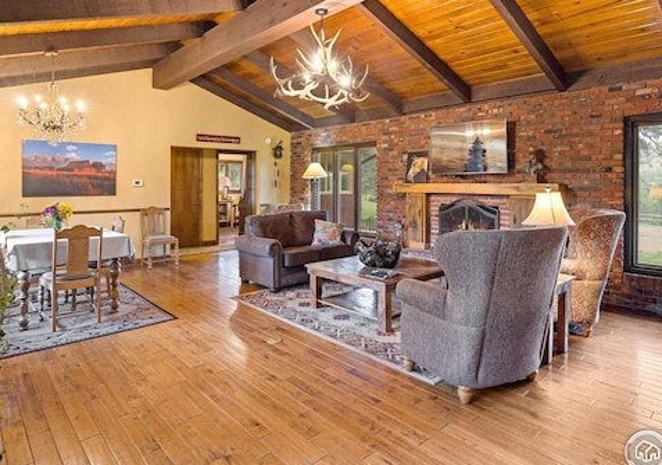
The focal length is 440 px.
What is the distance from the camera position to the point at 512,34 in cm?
455

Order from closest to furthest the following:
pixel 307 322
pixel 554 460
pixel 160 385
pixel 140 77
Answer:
pixel 554 460 → pixel 160 385 → pixel 307 322 → pixel 140 77

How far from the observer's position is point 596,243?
3603mm

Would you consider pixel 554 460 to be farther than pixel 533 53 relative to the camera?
No

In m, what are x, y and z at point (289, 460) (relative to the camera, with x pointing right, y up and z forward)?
(-0.19, -1.08, 2.18)

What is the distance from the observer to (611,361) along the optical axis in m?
3.24

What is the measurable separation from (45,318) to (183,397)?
247 centimetres

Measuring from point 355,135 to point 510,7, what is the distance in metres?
4.22

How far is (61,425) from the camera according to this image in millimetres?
2533

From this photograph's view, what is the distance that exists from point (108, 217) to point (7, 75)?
248 centimetres

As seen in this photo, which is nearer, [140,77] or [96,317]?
[96,317]

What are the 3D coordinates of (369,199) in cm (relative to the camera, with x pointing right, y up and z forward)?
(73, 63, 803)

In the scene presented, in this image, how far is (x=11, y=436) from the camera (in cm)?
244

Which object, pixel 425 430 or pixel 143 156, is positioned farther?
pixel 143 156

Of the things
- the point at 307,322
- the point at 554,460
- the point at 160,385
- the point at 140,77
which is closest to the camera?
the point at 554,460

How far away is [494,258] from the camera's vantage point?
7.87 ft

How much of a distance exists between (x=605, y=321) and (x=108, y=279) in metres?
5.08

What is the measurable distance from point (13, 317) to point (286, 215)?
312 centimetres

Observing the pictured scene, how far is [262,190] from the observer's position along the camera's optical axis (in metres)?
9.41

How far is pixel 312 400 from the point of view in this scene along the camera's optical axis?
2.74 meters

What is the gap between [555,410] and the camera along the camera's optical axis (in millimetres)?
2570

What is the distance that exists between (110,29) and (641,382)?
6.33m

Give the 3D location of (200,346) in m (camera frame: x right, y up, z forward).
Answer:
(-1.04, -0.91, 3.64)
